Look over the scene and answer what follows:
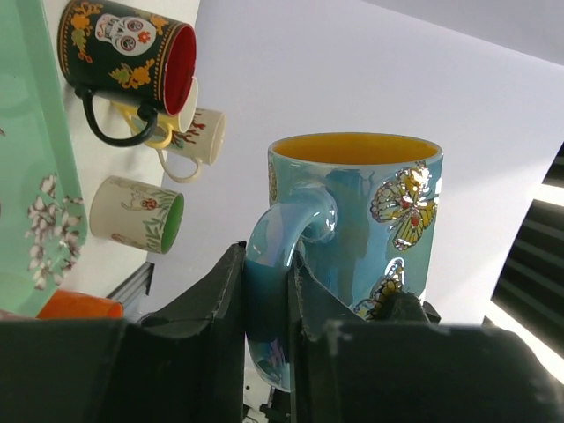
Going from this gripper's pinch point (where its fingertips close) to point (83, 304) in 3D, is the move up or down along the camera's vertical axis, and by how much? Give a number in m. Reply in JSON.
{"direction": "down", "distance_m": 0.097}

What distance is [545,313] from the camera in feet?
8.266

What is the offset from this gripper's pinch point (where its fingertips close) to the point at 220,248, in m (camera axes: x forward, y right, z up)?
(0.737, -0.147, -0.069)

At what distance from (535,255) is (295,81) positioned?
107.01 inches

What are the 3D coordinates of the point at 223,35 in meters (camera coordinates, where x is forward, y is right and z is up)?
(0.779, -0.128, 0.406)

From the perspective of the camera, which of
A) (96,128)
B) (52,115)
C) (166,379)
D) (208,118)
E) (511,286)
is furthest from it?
(511,286)

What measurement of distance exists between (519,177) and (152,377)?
103.7 centimetres

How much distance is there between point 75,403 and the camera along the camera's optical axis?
1.17 inches

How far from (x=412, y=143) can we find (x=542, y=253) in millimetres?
3076

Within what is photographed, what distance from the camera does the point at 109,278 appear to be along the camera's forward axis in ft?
2.106

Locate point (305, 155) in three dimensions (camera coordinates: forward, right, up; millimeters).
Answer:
(184, 13, 32)

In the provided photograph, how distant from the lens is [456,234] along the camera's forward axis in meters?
0.892

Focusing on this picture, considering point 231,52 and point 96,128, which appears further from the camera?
point 231,52

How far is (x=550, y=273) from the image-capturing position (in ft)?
8.254

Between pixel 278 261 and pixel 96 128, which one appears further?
pixel 96 128

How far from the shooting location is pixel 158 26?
34.5 centimetres

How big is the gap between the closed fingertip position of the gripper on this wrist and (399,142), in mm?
94

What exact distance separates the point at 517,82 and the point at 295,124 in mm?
533

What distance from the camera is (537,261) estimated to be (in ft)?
8.584

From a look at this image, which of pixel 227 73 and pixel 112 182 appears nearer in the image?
pixel 112 182

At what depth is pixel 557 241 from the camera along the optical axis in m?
2.476

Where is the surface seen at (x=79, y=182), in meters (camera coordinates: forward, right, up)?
(0.414, -0.242, 0.039)

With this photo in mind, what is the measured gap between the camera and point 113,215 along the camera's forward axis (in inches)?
19.88

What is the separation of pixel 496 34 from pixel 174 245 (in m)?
0.912

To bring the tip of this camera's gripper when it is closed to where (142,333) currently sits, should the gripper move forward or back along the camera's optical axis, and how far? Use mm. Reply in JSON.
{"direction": "back", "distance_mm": 114}

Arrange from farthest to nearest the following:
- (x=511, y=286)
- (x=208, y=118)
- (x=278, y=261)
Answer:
(x=511, y=286)
(x=208, y=118)
(x=278, y=261)

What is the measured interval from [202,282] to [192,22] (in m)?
0.761
